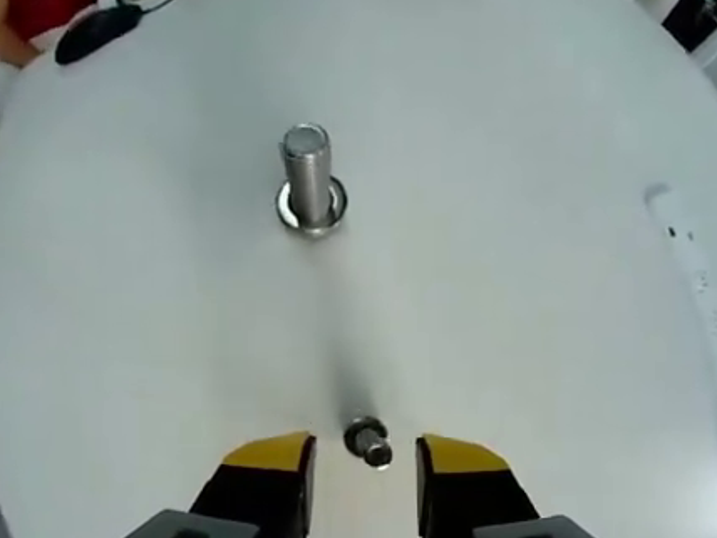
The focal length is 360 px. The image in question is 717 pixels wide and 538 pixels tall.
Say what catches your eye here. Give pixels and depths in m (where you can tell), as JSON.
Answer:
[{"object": "large upright bolt", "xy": [307, 180], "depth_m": 0.145}, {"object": "small upright bolt", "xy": [369, 443]}]

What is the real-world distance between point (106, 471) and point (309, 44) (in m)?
0.34

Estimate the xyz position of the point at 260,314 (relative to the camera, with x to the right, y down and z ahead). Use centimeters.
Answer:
(-5.0, 2.3, 17.7)

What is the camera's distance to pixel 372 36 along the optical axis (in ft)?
0.85

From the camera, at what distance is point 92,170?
201 mm

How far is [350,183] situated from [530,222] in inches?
4.54

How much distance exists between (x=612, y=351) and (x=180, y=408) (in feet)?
0.85

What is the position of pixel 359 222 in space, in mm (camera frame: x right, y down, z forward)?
(1, -26, 198)

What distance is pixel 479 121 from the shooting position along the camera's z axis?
9.14 inches

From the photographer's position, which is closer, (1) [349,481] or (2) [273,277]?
(1) [349,481]

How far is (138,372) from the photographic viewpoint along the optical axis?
0.16m

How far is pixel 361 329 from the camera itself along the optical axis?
7.04 inches

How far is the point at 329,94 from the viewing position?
23.0cm

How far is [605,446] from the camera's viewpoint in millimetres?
164

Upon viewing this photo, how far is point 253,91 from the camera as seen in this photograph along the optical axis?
22.8 centimetres

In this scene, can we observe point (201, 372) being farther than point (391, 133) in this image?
No

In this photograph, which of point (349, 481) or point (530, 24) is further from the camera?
point (530, 24)

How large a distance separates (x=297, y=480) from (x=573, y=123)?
31.7cm
